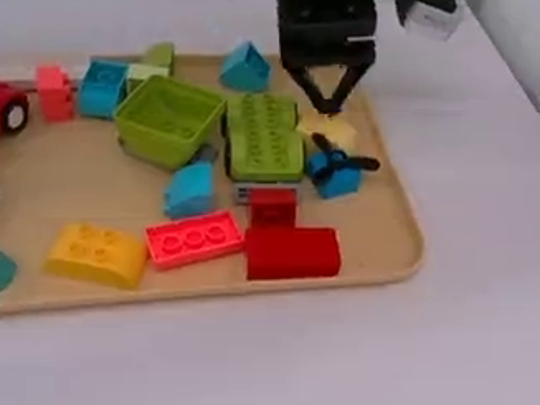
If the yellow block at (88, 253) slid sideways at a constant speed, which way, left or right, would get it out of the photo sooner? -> Left.
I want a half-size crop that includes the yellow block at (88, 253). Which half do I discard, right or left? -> Right.
